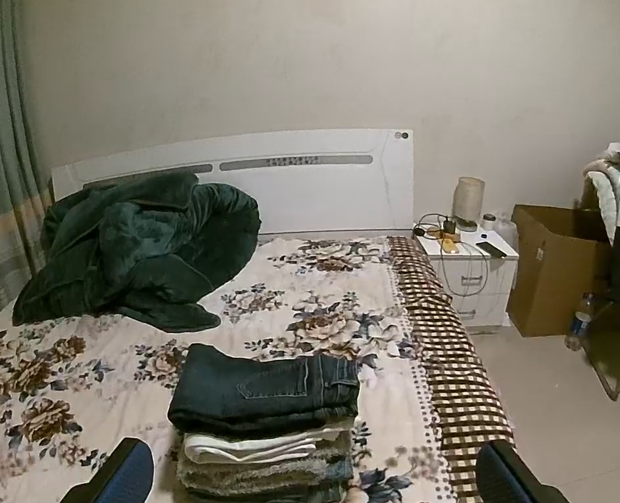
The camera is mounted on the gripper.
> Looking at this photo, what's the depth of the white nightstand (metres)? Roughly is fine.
About 1.8 meters
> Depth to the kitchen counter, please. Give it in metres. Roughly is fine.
I don't see any kitchen counter in this image.
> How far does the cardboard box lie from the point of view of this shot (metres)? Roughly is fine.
About 1.8 meters
